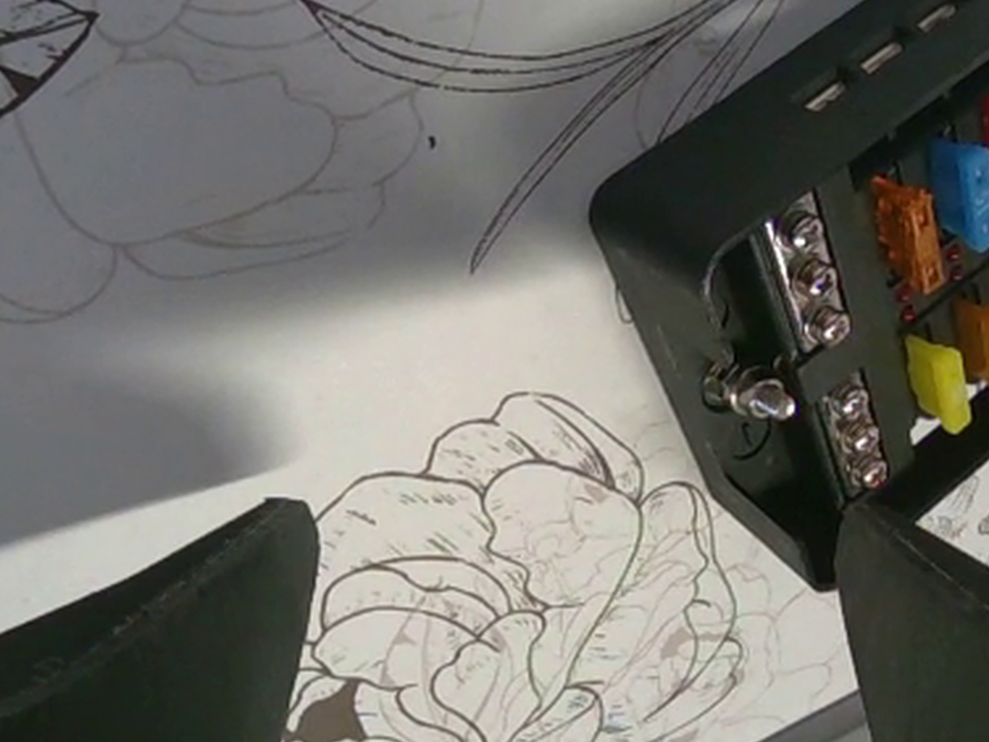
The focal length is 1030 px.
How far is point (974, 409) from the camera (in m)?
0.205
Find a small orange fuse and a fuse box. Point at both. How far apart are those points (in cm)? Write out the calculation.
Small orange fuse: pixel (908, 230), depth ~ 16.4 cm
Fuse box: pixel (856, 303), depth ~ 17.4 cm
Offset in the image plane ~ 1.2 cm
Depth offset = 17.4 - 16.4 = 1.0 cm
Total distance = sqrt(offset in the image plane**2 + depth offset**2) = sqrt(1.2**2 + 1.0**2) = 1.6 cm
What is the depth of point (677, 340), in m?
0.175
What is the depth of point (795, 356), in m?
0.173
